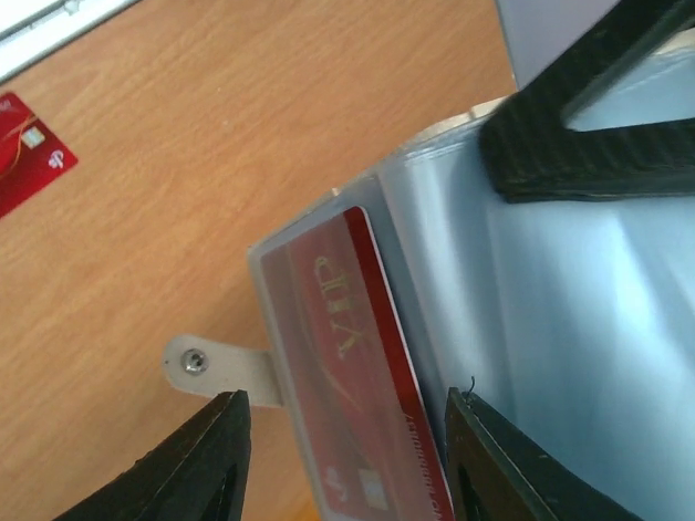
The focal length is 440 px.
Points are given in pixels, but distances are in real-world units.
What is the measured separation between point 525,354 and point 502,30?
0.60 m

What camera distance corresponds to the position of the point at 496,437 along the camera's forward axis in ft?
0.23

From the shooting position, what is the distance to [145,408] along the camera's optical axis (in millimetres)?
359

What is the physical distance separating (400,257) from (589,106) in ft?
0.16

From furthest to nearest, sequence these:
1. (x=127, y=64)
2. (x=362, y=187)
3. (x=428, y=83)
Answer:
(x=428, y=83) → (x=127, y=64) → (x=362, y=187)

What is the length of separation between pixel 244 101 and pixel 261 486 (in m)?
0.38

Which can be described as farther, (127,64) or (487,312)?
(127,64)

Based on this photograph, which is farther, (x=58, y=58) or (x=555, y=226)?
(x=58, y=58)

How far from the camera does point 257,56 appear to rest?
35.1cm

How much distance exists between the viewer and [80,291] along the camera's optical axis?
30.9cm

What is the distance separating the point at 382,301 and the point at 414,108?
411mm

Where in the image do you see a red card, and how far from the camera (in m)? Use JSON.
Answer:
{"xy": [348, 363], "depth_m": 0.122}

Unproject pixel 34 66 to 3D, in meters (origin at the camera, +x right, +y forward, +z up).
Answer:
(-0.194, 0.265, 0.120)

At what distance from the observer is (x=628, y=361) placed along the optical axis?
78 mm

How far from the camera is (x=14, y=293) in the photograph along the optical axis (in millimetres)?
285

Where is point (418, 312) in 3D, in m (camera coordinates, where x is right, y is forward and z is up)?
(0.016, 0.097, -0.011)

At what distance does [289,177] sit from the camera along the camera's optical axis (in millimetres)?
395

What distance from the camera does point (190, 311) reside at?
36.5 cm
